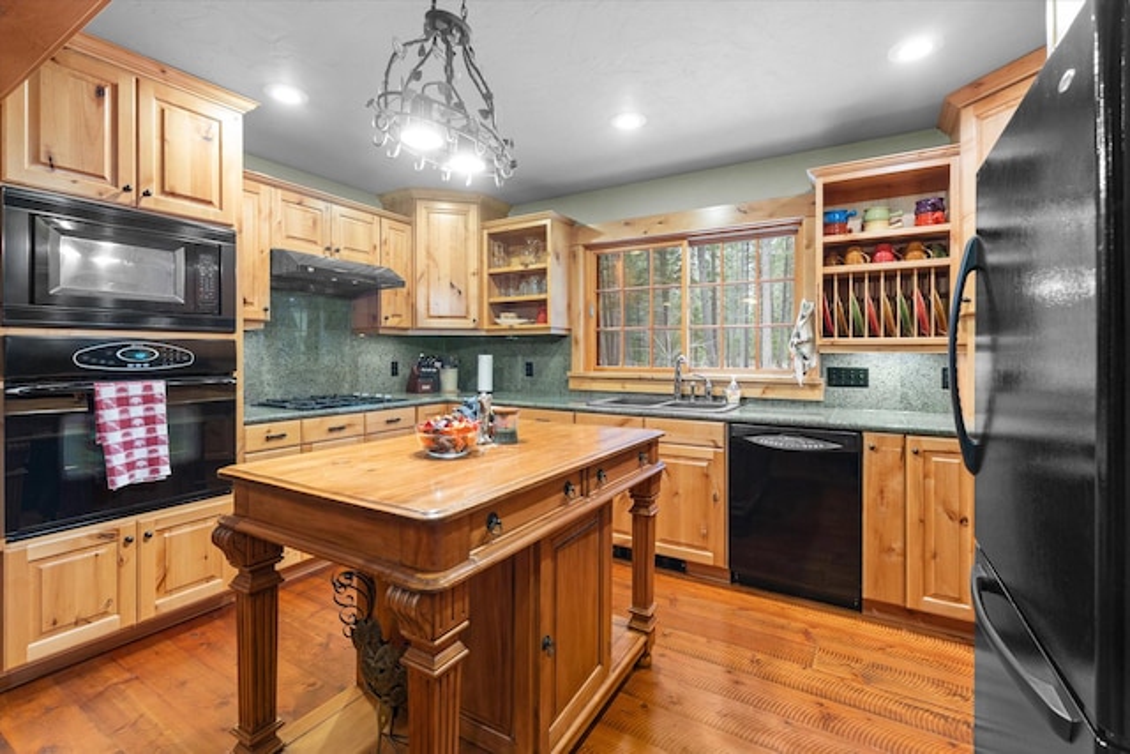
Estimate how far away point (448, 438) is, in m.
1.567
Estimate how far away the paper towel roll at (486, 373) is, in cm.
419.9
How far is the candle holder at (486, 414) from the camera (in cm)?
182.7
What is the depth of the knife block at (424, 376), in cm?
422.7
